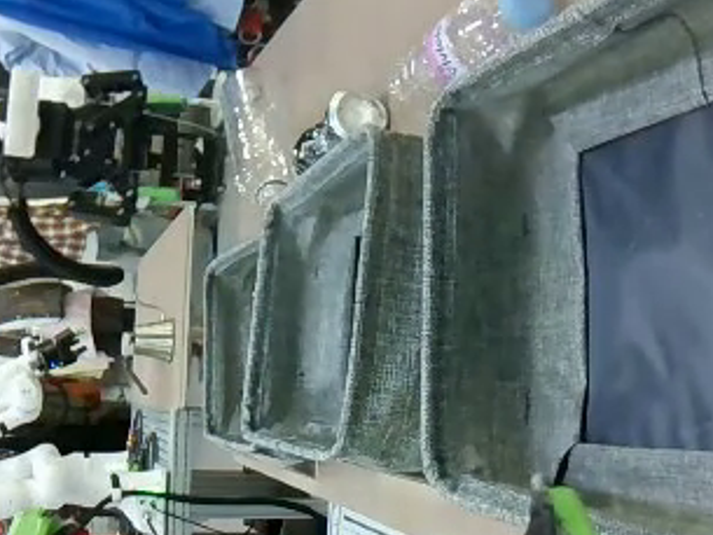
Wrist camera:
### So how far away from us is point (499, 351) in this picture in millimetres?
about 475 mm

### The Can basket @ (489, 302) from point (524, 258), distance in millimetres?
about 35 mm

